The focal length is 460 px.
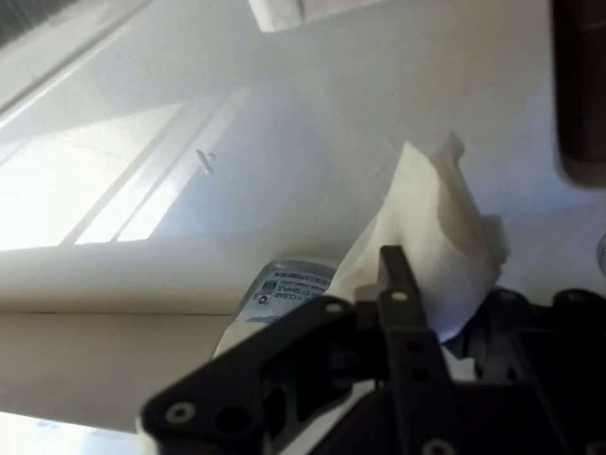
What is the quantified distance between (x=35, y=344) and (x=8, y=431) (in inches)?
3.26

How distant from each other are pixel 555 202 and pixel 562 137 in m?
0.032

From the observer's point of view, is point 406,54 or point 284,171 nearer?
point 406,54

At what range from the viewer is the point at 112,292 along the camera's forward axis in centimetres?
41.7

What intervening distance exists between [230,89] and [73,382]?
1.016ft

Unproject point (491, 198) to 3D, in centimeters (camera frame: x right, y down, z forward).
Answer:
(8.9, -1.4, 21.6)

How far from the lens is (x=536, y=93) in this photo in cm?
17.8

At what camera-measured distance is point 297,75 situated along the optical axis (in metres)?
0.205

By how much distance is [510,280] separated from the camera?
25.8cm

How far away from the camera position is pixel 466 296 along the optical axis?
13.3cm

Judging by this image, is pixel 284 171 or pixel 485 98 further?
pixel 284 171

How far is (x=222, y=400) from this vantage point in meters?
0.088

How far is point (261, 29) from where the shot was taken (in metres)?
0.193

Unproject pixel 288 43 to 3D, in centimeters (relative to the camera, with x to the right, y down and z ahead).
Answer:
(-0.6, -7.7, 19.5)

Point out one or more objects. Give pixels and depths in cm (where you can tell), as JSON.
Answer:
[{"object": "labelled bottle", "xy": [288, 287], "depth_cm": 28.1}, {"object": "crumpled white paper sheet", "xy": [420, 201]}]

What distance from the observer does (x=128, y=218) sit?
32.9 cm

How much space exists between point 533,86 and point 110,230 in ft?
0.967

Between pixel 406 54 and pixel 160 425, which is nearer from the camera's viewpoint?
pixel 160 425
